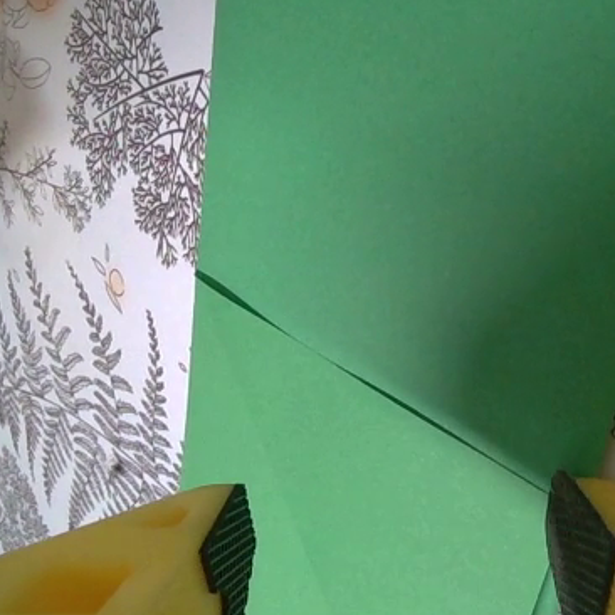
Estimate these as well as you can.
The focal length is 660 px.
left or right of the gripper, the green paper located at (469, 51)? right
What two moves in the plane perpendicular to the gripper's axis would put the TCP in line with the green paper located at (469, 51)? 10 millimeters to the right, 59 millimeters up
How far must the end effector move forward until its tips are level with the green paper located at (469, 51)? 31 millimeters
